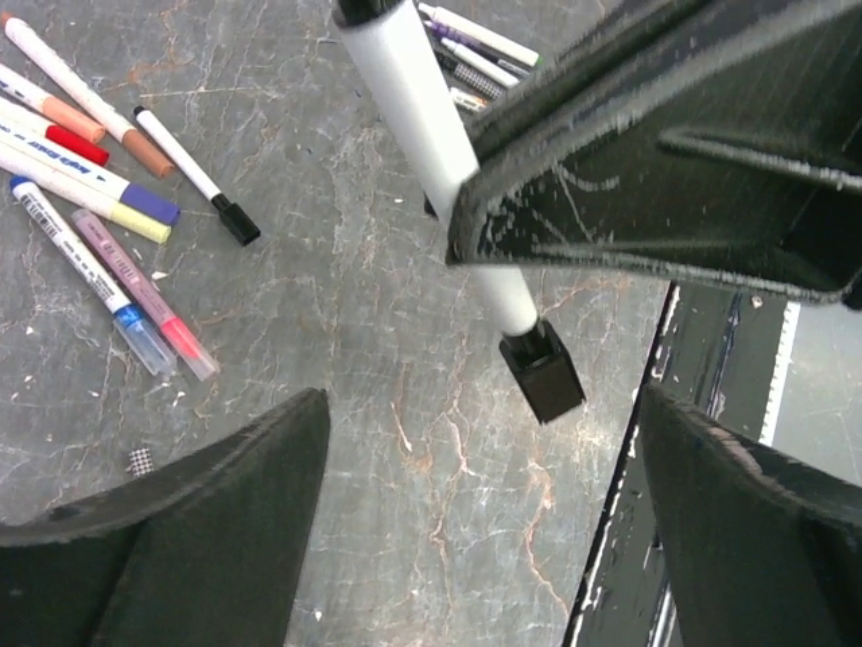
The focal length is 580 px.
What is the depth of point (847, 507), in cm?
7.5
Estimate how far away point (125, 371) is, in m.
0.330
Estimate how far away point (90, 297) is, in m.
0.330
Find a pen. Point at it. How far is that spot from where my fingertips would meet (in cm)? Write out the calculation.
Where the fingertips would meet: pixel (482, 398), depth ≈ 14.9 cm
Pen: pixel (134, 326), depth ≈ 32.7 cm
Ahead = object depth − fingertip depth = 32.7 − 14.9 = 17.8 cm
Right of the fingertips ≈ -20.0 cm
Down from the fingertips ≈ -1.8 cm
Straight-line distance = √(ahead² + right² + down²) = √(17.8² + (-20.0)² + (-1.8)²) = 26.8 cm
